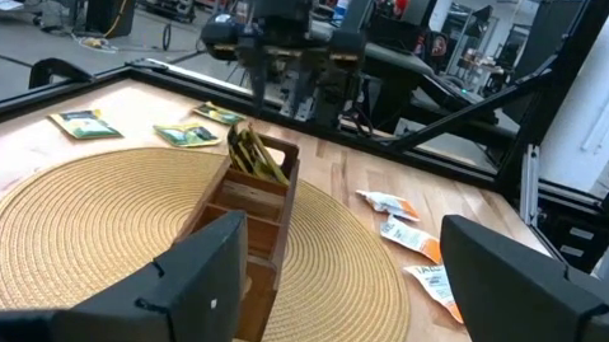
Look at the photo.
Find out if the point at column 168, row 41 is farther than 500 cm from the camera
nope
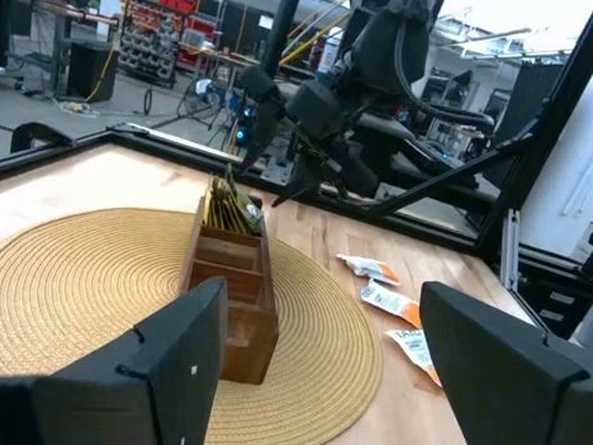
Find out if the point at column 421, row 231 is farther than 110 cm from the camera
nope
